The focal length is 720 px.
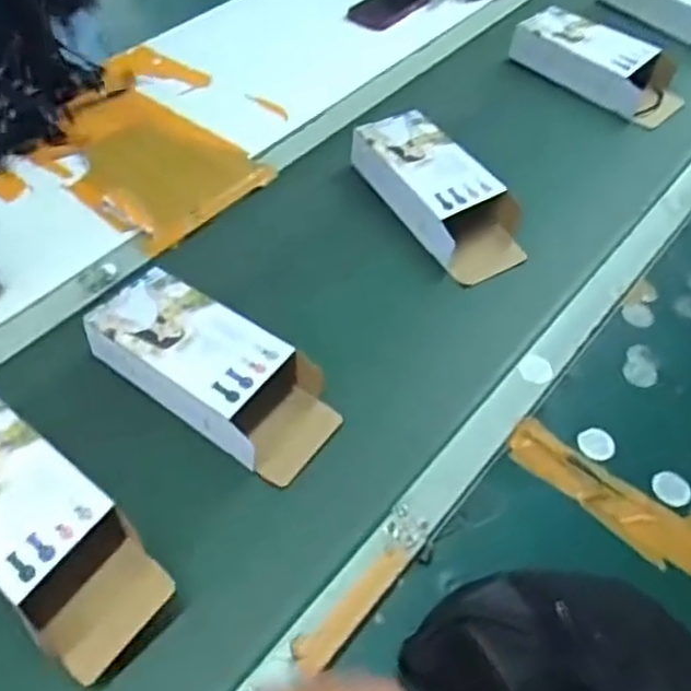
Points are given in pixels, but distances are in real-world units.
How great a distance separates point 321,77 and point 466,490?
666 mm

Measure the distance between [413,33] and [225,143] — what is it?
0.370m

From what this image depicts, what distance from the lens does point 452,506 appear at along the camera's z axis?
2.131 ft

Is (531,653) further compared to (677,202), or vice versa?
(677,202)

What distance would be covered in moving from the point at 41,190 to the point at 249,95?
1.061ft

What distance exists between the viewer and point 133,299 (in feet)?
2.372

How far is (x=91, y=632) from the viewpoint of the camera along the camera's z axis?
0.556m

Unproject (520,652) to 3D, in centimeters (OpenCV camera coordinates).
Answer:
(12.8, 22.3, 52.6)

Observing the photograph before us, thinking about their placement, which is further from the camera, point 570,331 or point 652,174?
point 652,174

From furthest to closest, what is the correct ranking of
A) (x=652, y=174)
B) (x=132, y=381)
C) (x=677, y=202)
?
(x=652, y=174)
(x=677, y=202)
(x=132, y=381)

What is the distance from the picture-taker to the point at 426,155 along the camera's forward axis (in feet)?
2.849

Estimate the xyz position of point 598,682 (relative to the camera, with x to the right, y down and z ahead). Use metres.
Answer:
(0.176, 0.235, 0.505)

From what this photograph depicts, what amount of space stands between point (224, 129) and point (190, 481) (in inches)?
20.54

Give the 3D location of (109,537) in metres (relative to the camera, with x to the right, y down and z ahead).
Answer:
(-0.188, 0.153, 0.578)

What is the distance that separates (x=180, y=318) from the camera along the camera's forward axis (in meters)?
0.714

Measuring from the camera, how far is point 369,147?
0.890 meters

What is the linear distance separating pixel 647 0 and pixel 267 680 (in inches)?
45.78

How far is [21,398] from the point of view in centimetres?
73.3

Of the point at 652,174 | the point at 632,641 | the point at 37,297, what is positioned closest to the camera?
the point at 632,641

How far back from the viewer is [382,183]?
0.880 meters

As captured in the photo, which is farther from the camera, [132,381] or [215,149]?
[215,149]

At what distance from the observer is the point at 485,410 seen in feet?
2.312

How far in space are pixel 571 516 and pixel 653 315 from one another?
0.876 ft
